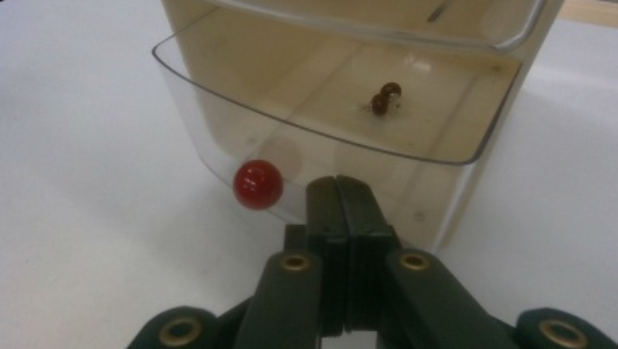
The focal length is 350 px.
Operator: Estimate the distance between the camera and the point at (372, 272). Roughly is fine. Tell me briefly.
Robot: Around 7 centimetres.
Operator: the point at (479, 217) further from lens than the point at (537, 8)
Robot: Yes.
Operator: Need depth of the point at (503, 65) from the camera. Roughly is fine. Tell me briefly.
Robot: Close to 22 centimetres.
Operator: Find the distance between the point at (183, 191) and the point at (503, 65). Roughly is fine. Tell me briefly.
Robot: Looks like 21 centimetres.
